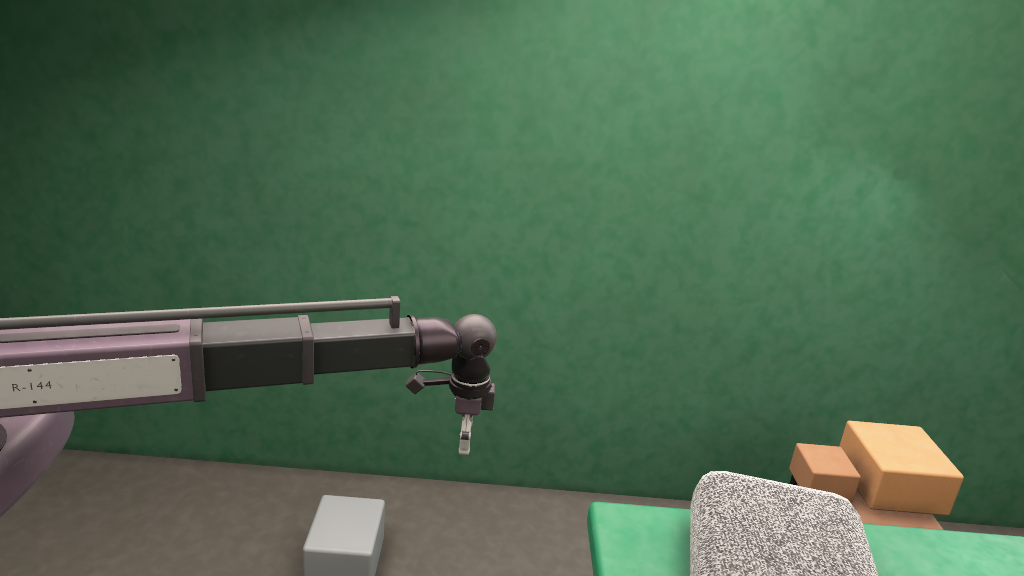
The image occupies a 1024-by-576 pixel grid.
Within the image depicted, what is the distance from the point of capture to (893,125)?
7.518 feet

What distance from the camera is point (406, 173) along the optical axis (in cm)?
235.9

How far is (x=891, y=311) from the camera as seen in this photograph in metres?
2.525

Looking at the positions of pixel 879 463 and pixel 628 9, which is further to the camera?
pixel 628 9

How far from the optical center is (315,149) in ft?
7.654

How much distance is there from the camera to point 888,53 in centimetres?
221.2

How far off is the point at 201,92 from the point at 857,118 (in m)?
1.935

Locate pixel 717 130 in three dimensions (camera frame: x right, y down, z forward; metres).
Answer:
(0.612, -0.469, 2.301)

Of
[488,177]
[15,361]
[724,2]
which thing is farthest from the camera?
[488,177]

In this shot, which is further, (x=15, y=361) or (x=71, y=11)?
(x=71, y=11)

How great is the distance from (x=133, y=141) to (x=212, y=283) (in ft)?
1.615

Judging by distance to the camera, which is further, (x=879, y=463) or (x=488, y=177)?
(x=488, y=177)

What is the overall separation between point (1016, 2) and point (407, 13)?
5.589ft

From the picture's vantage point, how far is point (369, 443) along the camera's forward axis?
2.739 m

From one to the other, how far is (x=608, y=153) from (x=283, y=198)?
3.310 ft

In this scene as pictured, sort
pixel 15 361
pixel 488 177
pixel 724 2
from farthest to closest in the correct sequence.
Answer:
pixel 488 177, pixel 724 2, pixel 15 361

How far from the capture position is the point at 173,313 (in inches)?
41.56

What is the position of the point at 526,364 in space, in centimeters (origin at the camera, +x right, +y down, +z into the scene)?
(4.9, 25.9, 261.1)

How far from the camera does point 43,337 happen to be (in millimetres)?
1009

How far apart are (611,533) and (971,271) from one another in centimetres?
171.8

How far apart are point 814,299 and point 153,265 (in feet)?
7.013

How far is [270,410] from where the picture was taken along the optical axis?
2689mm

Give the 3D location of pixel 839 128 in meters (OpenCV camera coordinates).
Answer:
(0.973, -0.474, 2.296)
